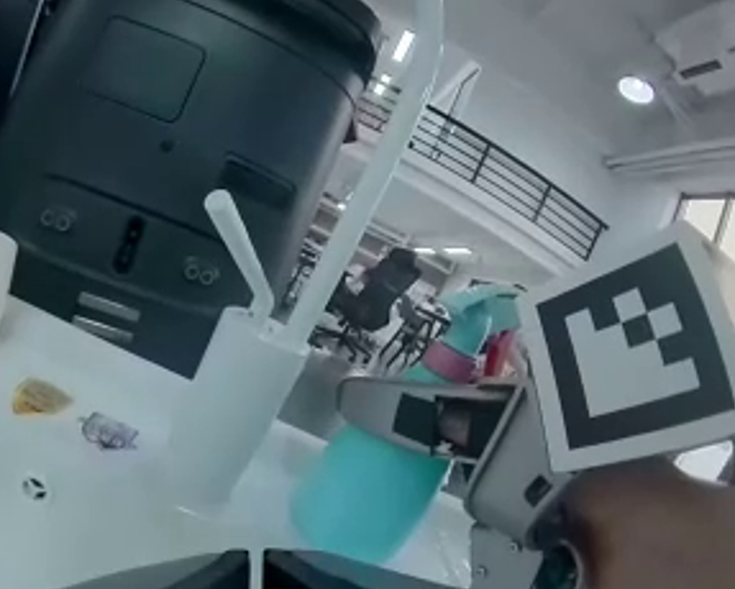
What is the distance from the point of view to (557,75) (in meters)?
5.32

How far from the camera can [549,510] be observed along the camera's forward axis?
12.1 centimetres

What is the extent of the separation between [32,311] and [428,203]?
5.97 meters

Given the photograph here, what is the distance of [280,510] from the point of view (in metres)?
0.22

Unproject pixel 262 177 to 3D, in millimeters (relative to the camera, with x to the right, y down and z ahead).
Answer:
(-152, -181, 573)

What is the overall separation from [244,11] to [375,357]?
3505mm

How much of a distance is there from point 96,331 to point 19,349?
12.58 inches

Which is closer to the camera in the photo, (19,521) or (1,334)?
(19,521)

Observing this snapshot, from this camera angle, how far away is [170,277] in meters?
0.53

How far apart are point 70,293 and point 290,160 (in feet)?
1.30

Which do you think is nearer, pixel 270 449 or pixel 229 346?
pixel 229 346

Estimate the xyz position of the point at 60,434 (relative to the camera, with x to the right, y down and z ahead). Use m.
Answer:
(-0.182, 0.081, 0.173)

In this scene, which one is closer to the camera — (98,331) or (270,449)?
(270,449)

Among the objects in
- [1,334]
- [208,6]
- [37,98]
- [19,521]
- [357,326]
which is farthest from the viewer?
[357,326]

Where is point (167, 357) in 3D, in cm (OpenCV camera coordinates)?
(-31.1, 9.4, 54.5)

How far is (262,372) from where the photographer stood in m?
0.20

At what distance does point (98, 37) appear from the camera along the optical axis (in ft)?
1.39

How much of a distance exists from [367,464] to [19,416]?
0.22 m

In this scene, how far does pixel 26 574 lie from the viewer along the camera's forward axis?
0.09m

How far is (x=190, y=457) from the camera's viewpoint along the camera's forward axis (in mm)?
194

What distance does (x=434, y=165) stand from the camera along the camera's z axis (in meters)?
5.84

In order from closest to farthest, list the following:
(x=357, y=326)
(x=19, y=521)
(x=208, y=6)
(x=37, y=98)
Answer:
(x=19, y=521) < (x=37, y=98) < (x=208, y=6) < (x=357, y=326)

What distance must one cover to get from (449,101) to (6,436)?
21.586ft
